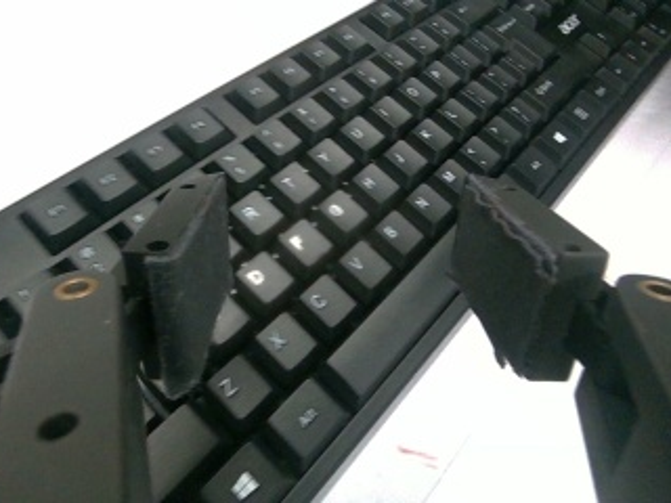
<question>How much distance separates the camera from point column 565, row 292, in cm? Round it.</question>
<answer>About 8 centimeters.</answer>
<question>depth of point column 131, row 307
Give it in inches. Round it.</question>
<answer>About 3 inches.</answer>
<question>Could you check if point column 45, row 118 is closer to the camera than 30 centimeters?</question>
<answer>Yes.</answer>
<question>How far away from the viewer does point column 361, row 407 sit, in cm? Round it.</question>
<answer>About 14 centimeters.</answer>
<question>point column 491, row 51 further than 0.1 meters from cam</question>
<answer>Yes.</answer>
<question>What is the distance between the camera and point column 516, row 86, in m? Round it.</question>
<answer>About 0.22 meters.</answer>
